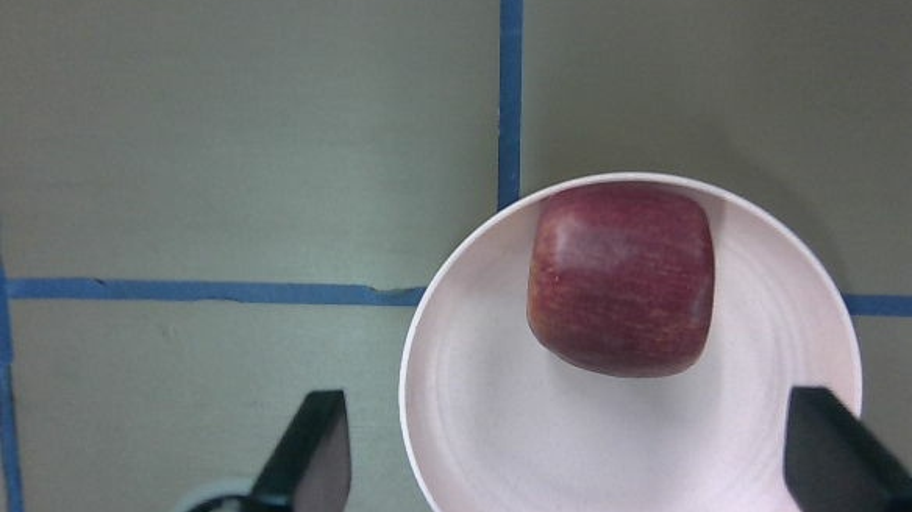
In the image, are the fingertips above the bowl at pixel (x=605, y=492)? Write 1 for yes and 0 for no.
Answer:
1
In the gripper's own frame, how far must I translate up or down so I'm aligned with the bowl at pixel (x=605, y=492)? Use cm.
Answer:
down by 11.9cm
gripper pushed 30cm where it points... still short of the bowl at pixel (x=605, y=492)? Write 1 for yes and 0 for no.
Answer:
0
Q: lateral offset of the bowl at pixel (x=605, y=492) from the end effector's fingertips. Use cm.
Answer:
right by 2.8cm
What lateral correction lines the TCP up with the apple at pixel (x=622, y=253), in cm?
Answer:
right by 2.4cm
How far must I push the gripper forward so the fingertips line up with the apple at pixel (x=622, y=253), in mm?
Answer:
about 98mm
